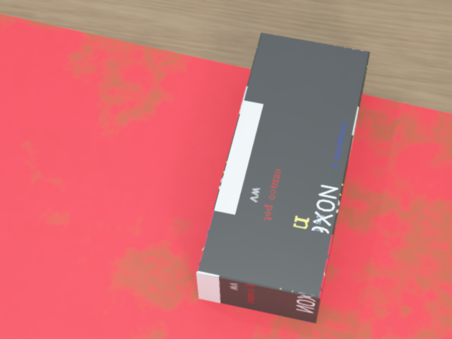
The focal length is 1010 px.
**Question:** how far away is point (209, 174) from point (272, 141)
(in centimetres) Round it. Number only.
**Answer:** 5

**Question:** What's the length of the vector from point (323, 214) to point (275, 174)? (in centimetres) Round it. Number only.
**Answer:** 4

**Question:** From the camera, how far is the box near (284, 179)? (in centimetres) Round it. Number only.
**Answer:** 57

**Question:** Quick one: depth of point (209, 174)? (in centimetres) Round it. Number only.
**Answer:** 61

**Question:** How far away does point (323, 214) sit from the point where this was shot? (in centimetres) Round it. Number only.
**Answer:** 56

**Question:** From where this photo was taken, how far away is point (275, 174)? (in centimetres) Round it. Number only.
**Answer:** 57

